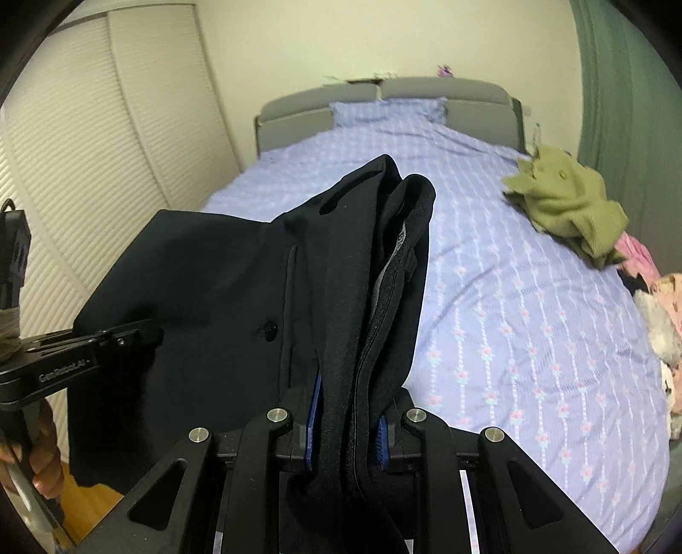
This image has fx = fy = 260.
<question>the point at [204, 185] or the point at [515, 169] nearer to camera</question>
<answer>The point at [515, 169]</answer>
<question>Does the grey headboard at [426, 93] sit beyond the 0.6 m mark from the camera? Write 1 for yes and 0 for no.</question>
<answer>1</answer>
<question>Next, the distance between the point at [342, 175] and the point at [524, 226].</question>
<answer>0.715 m</answer>
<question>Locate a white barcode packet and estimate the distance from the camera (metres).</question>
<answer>Not in frame</answer>
